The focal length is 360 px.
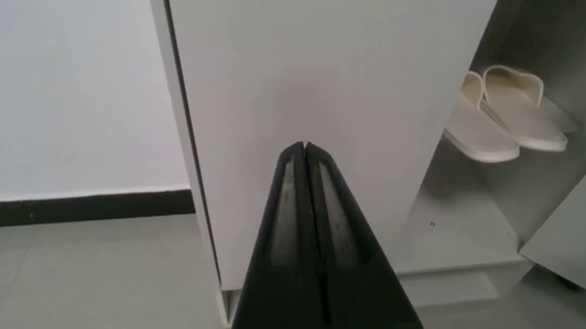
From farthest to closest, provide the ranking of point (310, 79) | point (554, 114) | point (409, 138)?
point (554, 114) > point (409, 138) > point (310, 79)

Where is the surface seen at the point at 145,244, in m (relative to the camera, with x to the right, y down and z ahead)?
(-0.297, 0.162, 0.714)

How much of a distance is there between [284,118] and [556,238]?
446mm

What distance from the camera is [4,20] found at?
481 millimetres

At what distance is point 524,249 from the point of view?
564 millimetres

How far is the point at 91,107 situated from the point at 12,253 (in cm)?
36.7

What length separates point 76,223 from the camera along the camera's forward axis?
741 mm

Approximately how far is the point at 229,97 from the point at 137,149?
0.433 meters

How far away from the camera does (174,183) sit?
71.9 cm

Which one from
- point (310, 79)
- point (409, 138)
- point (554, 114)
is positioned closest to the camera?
point (310, 79)

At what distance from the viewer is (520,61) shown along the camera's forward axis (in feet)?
1.901

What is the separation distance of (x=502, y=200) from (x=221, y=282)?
48.7 cm

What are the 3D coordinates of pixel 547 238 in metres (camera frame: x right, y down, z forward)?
(0.360, 0.104, 0.524)

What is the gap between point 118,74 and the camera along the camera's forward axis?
0.554 m

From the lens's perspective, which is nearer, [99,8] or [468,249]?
[99,8]

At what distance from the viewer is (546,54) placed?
1.734ft

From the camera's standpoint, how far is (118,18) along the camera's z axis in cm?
50.0

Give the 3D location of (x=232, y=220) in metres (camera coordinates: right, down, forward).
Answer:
(-0.066, 0.061, 0.391)

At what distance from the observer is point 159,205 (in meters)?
0.740

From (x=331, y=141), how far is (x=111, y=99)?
41.9 centimetres

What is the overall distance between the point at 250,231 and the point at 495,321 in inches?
20.18

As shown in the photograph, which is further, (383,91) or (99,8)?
(99,8)

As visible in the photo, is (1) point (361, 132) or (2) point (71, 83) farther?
(2) point (71, 83)
